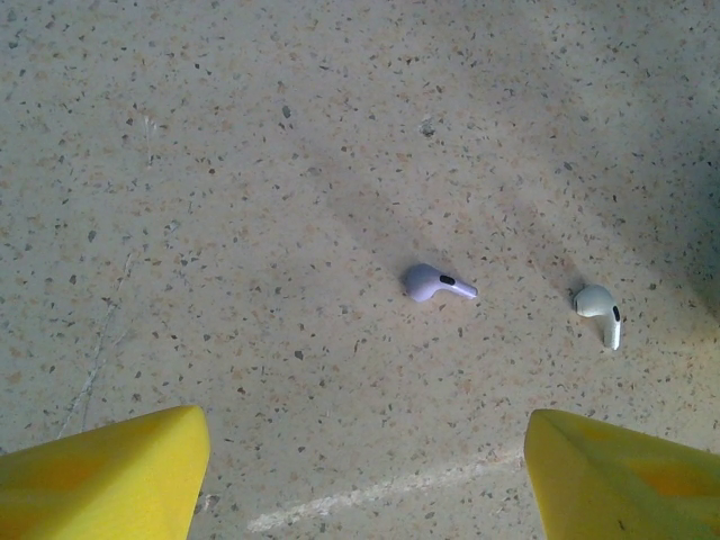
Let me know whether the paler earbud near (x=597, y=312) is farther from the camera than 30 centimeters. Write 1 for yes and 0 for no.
0
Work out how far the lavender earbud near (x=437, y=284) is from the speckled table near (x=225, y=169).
10.2 centimeters
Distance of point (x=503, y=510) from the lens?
19.9 centimeters
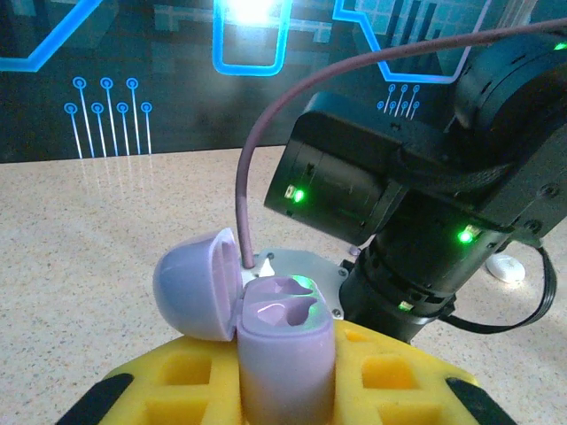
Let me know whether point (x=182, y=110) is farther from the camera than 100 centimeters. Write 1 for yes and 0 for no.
0
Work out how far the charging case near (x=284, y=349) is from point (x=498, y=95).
13.8 centimeters
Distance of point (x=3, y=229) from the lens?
42.3 centimeters
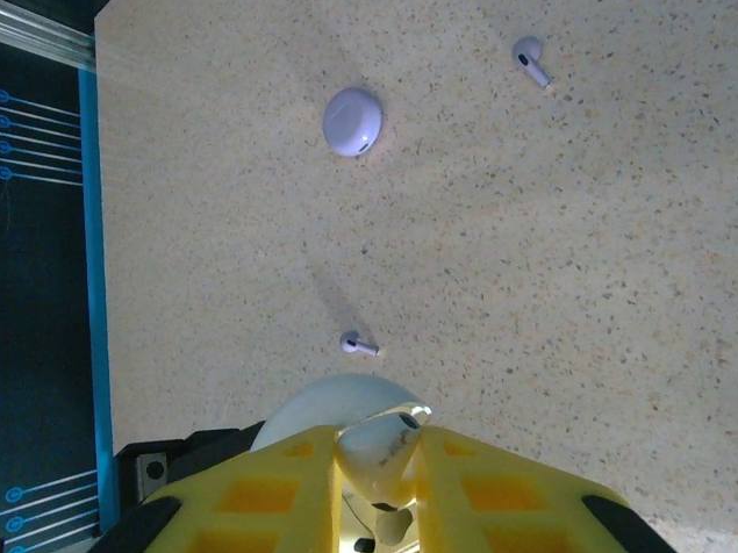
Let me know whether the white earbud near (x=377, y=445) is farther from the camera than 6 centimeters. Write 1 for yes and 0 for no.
1
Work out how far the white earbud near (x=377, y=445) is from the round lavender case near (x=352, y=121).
28.3 centimeters
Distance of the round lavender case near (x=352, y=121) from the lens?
33.0 centimeters
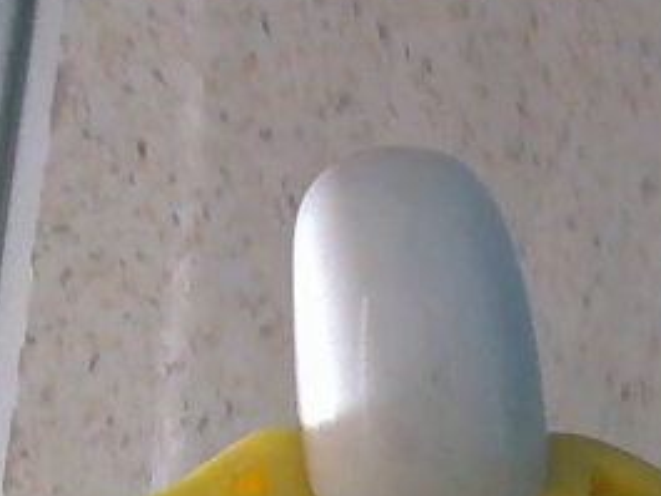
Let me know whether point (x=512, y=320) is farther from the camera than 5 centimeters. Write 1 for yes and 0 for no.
1
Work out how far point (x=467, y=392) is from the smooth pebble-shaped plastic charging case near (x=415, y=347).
0.5 centimeters
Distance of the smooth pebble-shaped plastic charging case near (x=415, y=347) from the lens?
8.0 centimeters
